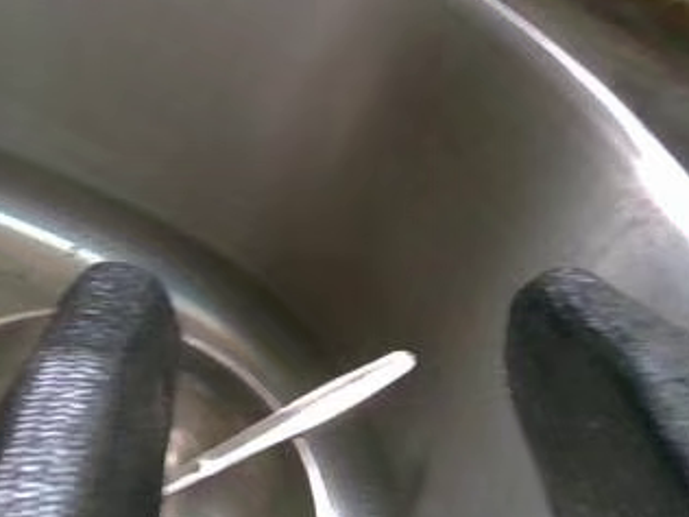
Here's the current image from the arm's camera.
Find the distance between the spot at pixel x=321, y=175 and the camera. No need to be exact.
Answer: 0.36 metres
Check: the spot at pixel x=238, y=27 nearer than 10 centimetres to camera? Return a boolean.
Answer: False
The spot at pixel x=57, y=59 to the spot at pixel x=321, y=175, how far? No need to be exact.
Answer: 0.12 metres
